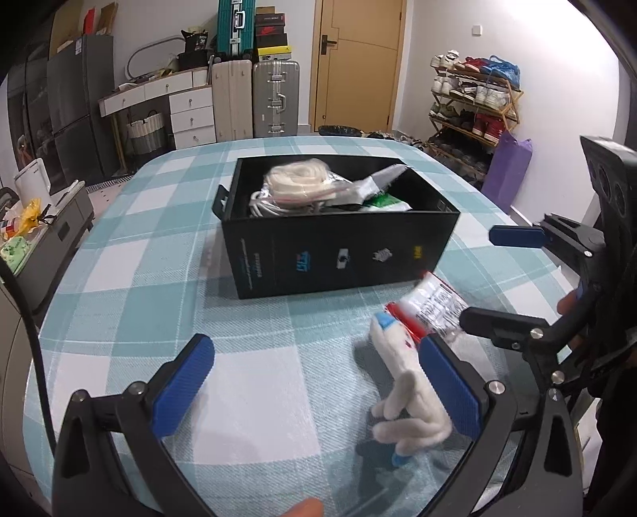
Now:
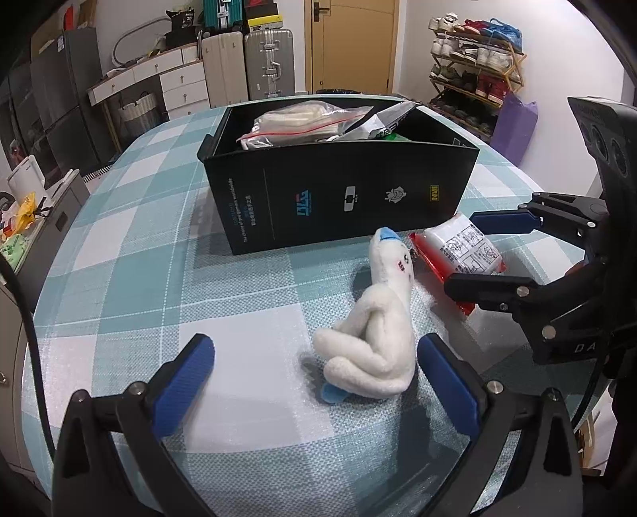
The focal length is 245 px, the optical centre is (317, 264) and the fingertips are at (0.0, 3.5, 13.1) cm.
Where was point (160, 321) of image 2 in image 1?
[173, 351]
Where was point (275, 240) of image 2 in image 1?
[277, 289]
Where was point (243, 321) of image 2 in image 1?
[248, 357]
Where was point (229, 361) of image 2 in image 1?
[234, 390]
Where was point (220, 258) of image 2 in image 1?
[227, 301]
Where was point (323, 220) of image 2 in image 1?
[319, 275]
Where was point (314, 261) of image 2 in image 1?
[309, 310]
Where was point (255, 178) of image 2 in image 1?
[264, 240]
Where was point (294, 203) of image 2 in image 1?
[295, 261]
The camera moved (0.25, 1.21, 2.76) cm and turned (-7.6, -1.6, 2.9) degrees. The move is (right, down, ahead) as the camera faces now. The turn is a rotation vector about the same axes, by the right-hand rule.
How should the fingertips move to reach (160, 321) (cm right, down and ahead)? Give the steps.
Match in image 1: (173, 351)
Lens distortion: large, but it mostly cancels out here
Corrected for the turn = (173, 351) rotated by (7.6, 1.6, -2.9) degrees = (191, 321)
Disparity in x = 191 - 160 = 31 px
Pixels from centre = 191 - 317 = -126 px
Depth = (focal length × move right - pixels from centre × move ahead) / disparity = (245 × 0.25 - (-126) × 2.76) / 31 = (61.25 - (-347.76)) / 31 = 409.01 / 31 = 13.2 cm
Right of the camera ≈ -10.1 cm
Down from the camera ≈ 3.7 cm
Offset = (right, down, depth) - fingertips = (-10.1, 3.7, 13.2) - (0.0, 3.5, 13.1) = (-10.1, 0.2, 0.1) cm
Would the fingertips close on that exact spot? no
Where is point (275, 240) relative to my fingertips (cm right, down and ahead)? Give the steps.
Match in image 1: (277, 289)
Lens distortion: too large to triangulate
Depth by eye ≈ 15.9 cm
Right of the camera = (x - centre x) × depth / focal length = (275 - 317) × 15.9 / 245 = -2.7 cm
Down from the camera = (y - centre y) × depth / focal length = (240 - 264) × 15.9 / 245 = -1.6 cm
Offset = (right, down, depth) - fingertips = (-2.7, -1.6, 15.9) - (0.0, 3.5, 13.1) = (-2.7, -5.1, 2.8) cm
Would the fingertips close on that exact spot? no
